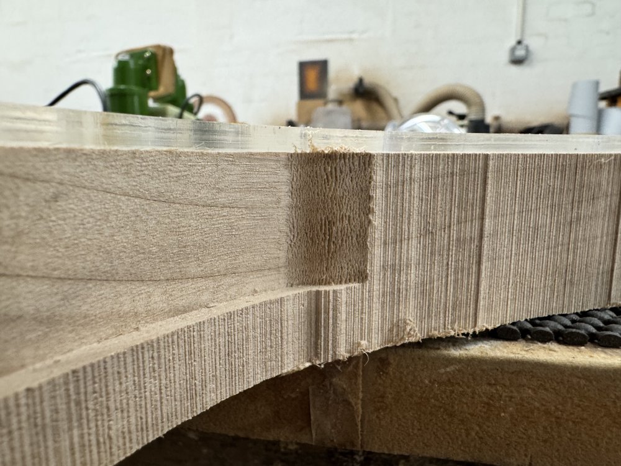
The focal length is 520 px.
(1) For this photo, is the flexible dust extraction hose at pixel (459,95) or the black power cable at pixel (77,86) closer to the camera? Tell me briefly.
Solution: The black power cable sits closer.
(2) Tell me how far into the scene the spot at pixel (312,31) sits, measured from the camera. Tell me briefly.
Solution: About 2.74 meters from the camera.
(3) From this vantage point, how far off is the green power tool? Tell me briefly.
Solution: Somewhere near 1.90 meters.
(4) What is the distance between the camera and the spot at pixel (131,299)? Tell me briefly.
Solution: Depth: 0.81 meters.
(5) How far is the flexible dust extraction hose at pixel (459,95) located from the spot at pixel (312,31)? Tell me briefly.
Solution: Roughly 0.88 meters.
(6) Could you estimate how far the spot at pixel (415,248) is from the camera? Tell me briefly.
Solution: About 0.98 meters from the camera.
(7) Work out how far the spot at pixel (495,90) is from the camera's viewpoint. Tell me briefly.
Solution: 2.53 meters.
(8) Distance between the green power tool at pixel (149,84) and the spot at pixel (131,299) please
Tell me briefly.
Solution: Best guess: 1.30 meters.
